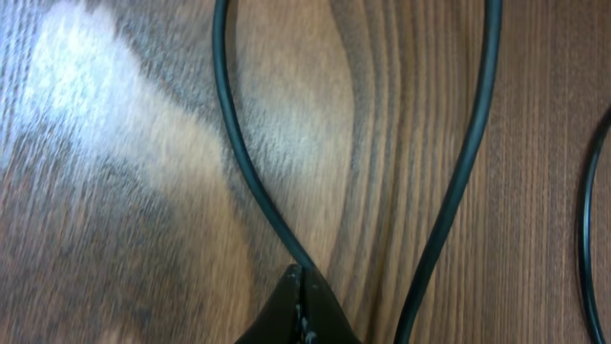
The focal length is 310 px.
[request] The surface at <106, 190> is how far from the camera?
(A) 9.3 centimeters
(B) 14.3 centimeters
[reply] A
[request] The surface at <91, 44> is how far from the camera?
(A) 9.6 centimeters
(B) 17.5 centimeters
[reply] A
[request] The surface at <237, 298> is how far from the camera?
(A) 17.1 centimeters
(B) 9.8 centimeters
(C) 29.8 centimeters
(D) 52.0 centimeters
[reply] B
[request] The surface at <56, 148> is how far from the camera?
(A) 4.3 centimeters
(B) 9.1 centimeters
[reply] B
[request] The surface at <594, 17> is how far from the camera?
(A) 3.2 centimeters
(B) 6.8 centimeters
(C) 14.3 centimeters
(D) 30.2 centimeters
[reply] C
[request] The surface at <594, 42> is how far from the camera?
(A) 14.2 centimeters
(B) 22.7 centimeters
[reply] A
